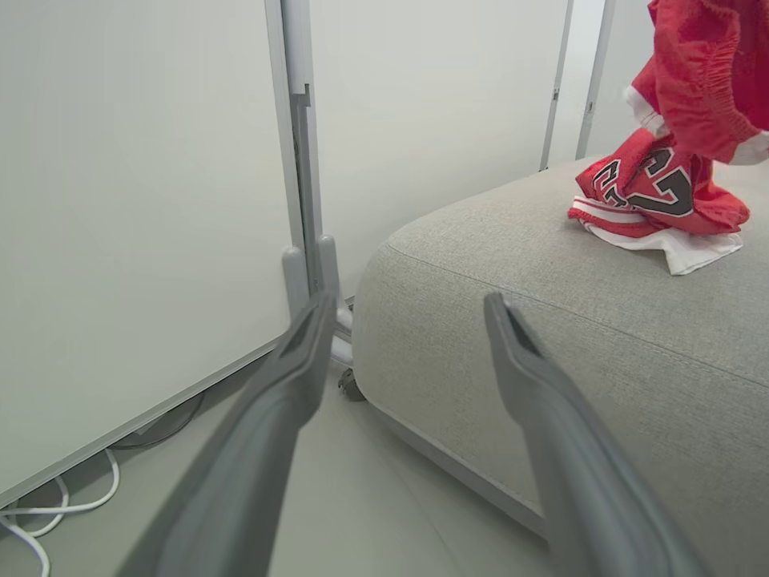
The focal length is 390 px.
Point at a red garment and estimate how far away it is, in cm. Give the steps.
Pixel: (650, 191)
Edges: (585, 170), (748, 210)
Size in the image = sqrt((748 - 585)**2 + (210 - 170)**2) = 168 px
True size ~ 16.5 cm
Depth = focal length * true size / size in the image = 390 * 16.5 / 168 = 38.3 cm
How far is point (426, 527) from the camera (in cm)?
50.2
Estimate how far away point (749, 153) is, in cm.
29.1
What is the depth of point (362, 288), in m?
0.499
